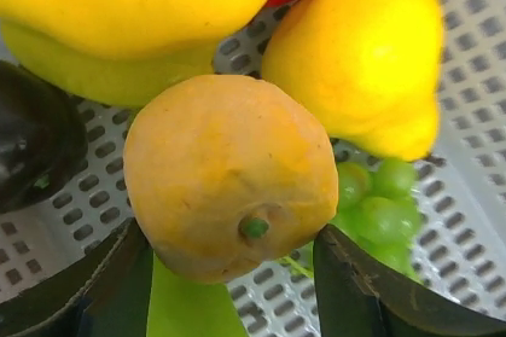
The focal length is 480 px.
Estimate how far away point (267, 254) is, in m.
0.131
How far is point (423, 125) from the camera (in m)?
0.195
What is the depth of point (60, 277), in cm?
9.6
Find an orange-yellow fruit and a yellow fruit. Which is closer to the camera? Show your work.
Orange-yellow fruit: at (231, 170), depth ≈ 11.7 cm
Yellow fruit: at (354, 51), depth ≈ 16.1 cm
Depths: 11.7 < 16.1
Closer: orange-yellow fruit
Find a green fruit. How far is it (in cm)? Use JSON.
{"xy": [354, 176], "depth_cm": 18.8}
